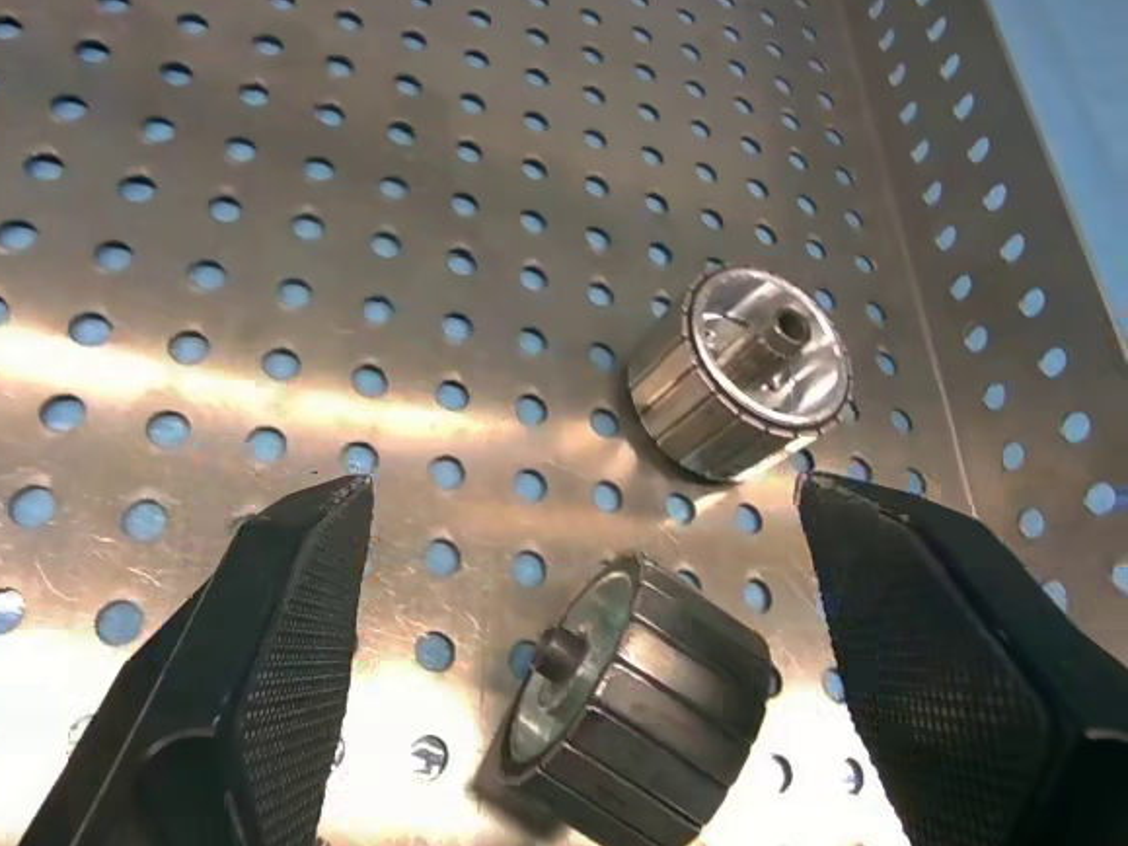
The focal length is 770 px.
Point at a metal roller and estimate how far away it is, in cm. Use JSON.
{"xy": [741, 373], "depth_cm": 15.7}
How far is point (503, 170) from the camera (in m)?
0.196
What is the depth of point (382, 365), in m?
0.162
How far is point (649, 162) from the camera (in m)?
0.213
